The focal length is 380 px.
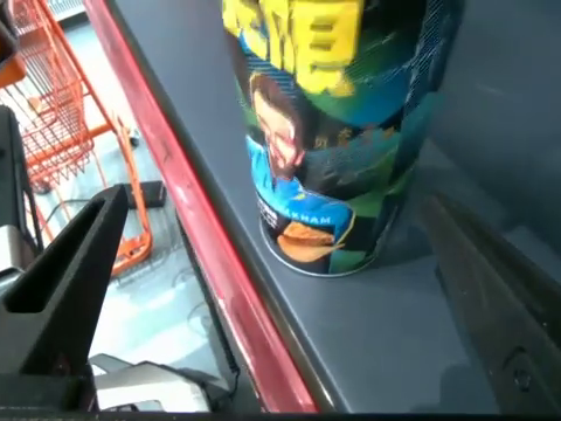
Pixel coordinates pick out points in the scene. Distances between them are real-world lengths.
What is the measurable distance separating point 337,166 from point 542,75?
0.760 ft

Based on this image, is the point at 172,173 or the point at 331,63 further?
the point at 172,173

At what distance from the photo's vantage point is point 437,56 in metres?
0.10

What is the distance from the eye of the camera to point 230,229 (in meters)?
0.22

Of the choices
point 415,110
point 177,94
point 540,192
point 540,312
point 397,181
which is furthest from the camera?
point 177,94

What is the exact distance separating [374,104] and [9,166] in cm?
42.9

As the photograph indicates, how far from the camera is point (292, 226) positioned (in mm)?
158

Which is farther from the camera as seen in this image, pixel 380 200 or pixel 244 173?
pixel 244 173

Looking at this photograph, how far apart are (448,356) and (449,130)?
0.464 ft

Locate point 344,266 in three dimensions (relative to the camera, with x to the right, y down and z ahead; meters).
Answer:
(0.030, 0.026, 0.183)

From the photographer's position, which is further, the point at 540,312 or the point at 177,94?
the point at 177,94

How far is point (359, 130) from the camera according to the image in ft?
0.35

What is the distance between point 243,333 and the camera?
21.3 centimetres

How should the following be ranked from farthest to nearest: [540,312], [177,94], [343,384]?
[177,94]
[343,384]
[540,312]

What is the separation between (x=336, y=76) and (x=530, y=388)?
3.03 inches

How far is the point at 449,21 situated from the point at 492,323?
69 mm

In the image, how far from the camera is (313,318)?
0.615 ft

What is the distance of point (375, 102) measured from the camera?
0.324 feet

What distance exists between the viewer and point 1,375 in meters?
0.06

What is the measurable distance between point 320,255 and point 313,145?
2.84 inches

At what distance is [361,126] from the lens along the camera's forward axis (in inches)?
4.15

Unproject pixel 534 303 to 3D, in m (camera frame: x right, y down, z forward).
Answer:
(0.051, 0.019, 0.081)

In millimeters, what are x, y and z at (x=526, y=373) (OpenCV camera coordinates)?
(49, 33, 80)
